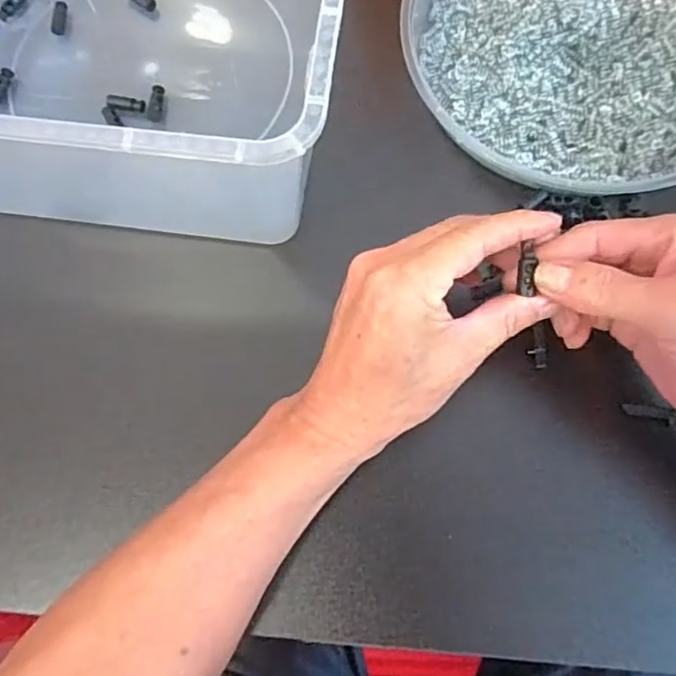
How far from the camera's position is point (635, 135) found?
0.343 meters

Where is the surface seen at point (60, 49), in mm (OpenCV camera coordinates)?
(-200, -209, 398)

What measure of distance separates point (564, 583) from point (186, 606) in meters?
0.211

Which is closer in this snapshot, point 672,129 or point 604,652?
point 604,652

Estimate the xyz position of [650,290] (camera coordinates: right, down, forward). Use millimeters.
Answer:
(132, -20, 241)

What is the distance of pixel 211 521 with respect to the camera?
26.1cm

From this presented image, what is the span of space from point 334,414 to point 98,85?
29.1 cm

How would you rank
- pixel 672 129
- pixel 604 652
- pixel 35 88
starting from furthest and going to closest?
pixel 35 88
pixel 672 129
pixel 604 652

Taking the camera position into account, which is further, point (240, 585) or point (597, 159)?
point (597, 159)

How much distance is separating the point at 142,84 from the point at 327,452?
288mm

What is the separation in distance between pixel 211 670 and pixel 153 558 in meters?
0.057

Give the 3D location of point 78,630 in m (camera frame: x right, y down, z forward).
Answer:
(-0.110, 0.123, 0.249)

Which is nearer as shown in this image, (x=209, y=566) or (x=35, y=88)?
(x=209, y=566)

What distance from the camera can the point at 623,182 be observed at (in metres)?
0.342

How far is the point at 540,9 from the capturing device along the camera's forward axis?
34.8 centimetres

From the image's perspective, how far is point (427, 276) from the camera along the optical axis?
241mm

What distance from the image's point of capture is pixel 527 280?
0.271 meters

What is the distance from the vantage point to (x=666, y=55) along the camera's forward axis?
1.111 feet

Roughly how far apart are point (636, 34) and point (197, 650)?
41.0cm

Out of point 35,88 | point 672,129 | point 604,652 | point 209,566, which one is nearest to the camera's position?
point 209,566

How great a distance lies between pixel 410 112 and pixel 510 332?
0.182 m

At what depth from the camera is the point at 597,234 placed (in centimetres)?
26.9

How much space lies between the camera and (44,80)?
0.389m
